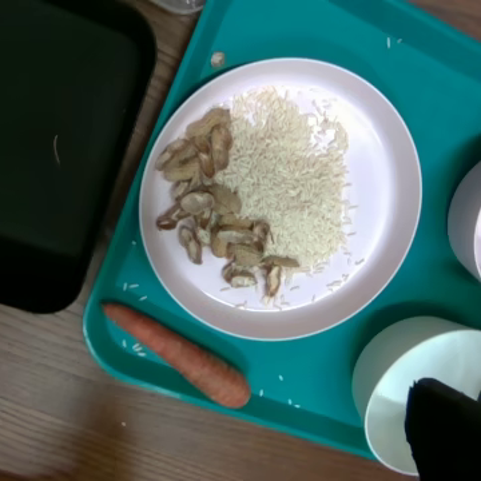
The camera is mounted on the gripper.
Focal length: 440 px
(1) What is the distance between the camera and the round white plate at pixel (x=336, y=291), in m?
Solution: 0.319 m
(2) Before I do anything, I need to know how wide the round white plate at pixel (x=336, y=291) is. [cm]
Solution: 18.6 cm
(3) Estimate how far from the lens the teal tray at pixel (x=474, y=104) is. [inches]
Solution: 11.6 in
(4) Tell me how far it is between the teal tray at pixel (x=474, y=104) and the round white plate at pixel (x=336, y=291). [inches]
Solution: 6.3 in
